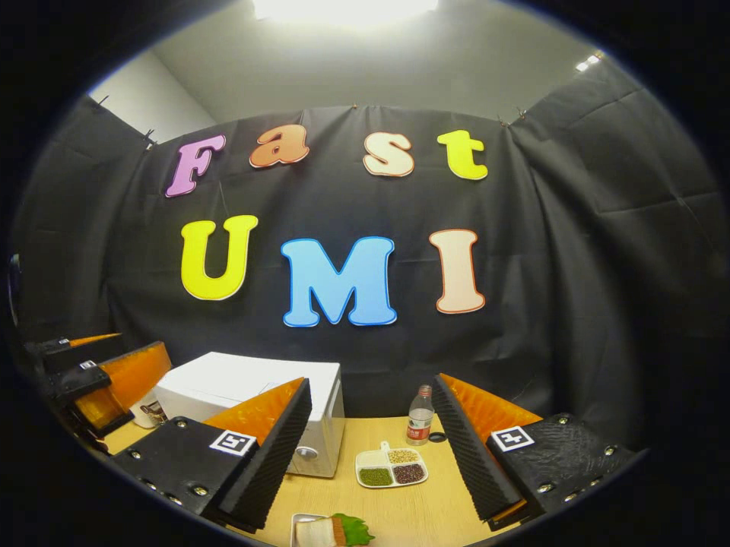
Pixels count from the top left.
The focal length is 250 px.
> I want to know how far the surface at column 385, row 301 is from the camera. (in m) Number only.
0.699
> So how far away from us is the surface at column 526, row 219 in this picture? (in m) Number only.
0.689
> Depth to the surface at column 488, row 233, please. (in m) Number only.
0.727
